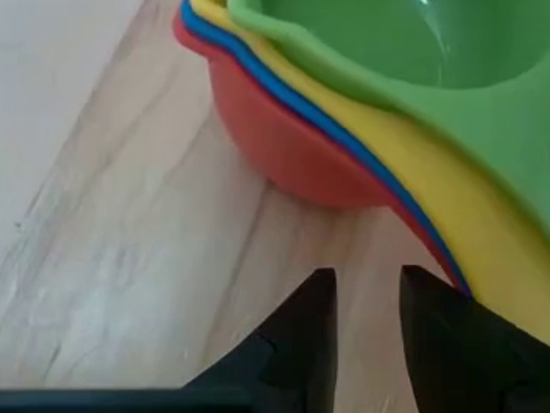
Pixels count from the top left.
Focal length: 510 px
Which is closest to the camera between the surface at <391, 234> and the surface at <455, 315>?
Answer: the surface at <455, 315>
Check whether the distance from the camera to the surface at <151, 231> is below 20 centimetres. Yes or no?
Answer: yes
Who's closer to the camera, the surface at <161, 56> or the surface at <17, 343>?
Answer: the surface at <17, 343>
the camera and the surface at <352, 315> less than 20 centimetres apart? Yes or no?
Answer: yes
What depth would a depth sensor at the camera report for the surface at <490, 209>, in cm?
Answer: 8.6 centimetres
